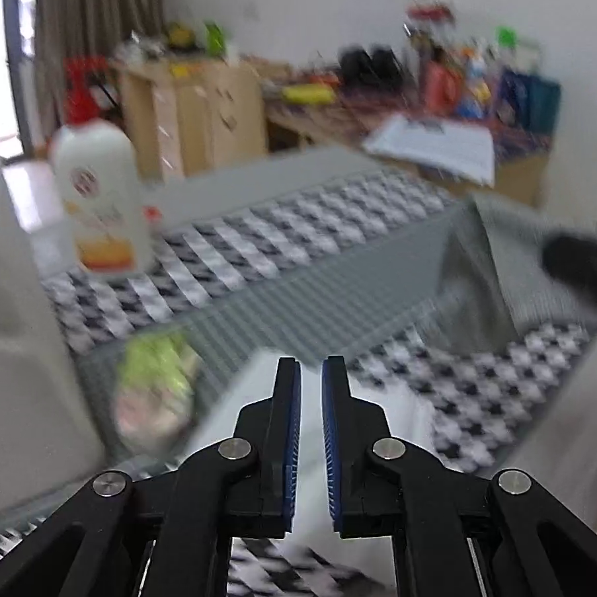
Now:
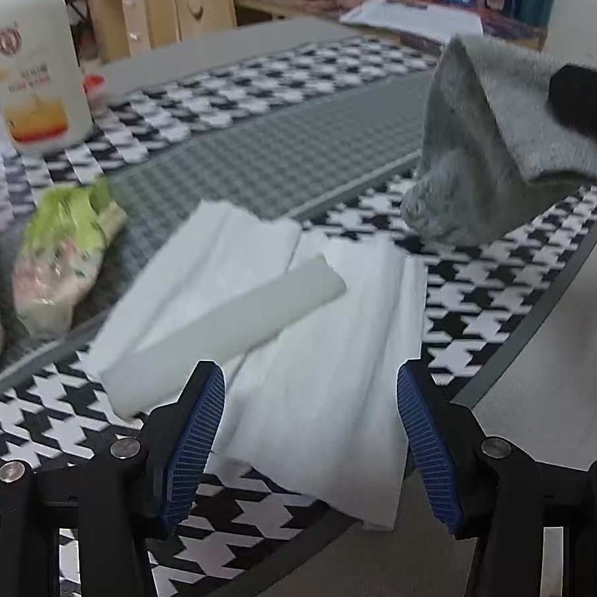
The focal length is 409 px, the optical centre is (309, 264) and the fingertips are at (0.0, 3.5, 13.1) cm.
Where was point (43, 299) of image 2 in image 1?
[144, 428]
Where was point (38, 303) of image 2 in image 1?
[140, 431]
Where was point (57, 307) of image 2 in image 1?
[157, 436]
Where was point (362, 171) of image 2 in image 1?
[384, 320]
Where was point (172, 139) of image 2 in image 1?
[228, 285]
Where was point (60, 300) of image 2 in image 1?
[160, 431]
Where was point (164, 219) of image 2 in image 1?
[227, 358]
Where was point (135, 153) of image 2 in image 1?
[197, 295]
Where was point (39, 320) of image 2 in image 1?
[141, 444]
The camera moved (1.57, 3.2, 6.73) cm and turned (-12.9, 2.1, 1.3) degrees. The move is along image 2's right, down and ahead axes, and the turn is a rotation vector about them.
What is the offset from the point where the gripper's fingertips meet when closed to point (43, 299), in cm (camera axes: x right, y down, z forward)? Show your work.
In image 1: (144, 428)
Lens distortion: too large to triangulate
Estimated depth ≈ 15.0 cm
Right of the camera ≈ -11.6 cm
Down from the camera ≈ 1.5 cm
From the fingertips = (right, down, depth) − fingertips = (-11.6, 1.5, 15.0) − (0.0, 3.5, 13.1) = (-11.6, -2.0, 1.9) cm
Would closing now pinch that exact spot? no
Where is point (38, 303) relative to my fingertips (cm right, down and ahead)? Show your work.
In image 1: (140, 431)
Lens distortion: too large to triangulate
Estimated depth ≈ 14.9 cm
Right of the camera ≈ -11.8 cm
Down from the camera ≈ 1.7 cm
From the fingertips = (right, down, depth) − fingertips = (-11.8, 1.7, 14.9) − (0.0, 3.5, 13.1) = (-11.8, -1.8, 1.8) cm
Would closing now pinch that exact spot? no
